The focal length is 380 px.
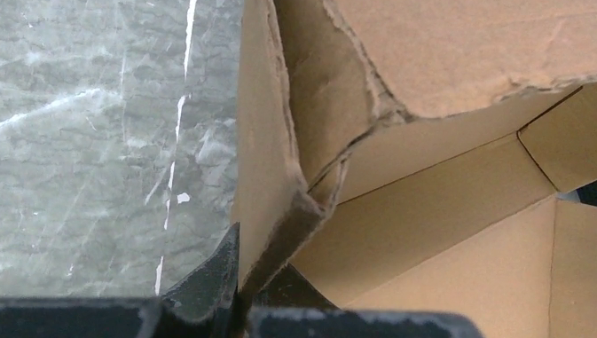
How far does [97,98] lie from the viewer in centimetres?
21.3

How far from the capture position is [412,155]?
232mm

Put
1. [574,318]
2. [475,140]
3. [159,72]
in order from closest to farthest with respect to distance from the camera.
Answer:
[159,72] → [475,140] → [574,318]

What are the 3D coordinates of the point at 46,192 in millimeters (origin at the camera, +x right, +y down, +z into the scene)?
(-138, 13, 199)

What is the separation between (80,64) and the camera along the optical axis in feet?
0.689

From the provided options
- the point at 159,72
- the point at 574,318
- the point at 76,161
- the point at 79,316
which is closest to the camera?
the point at 79,316

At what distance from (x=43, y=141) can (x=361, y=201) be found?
18.3 centimetres

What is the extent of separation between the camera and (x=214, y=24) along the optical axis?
245mm

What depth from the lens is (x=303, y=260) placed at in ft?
0.673

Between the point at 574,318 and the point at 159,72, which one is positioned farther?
the point at 574,318

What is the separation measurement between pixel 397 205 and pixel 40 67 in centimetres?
21.9

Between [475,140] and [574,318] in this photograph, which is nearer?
[475,140]

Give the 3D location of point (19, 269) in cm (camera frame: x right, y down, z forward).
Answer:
(-15.0, 5.4, 19.2)

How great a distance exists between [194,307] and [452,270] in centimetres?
23.5

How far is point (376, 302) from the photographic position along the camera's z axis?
0.225 metres

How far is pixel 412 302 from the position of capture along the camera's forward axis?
24.6cm

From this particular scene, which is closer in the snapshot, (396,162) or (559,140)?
(396,162)

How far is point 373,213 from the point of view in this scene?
230mm

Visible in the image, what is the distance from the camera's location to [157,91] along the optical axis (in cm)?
22.8

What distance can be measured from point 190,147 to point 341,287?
0.401 feet

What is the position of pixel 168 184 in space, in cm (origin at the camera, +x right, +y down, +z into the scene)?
(-7.9, 0.9, 22.8)

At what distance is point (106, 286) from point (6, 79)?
0.125 metres

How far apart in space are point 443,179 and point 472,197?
22 mm
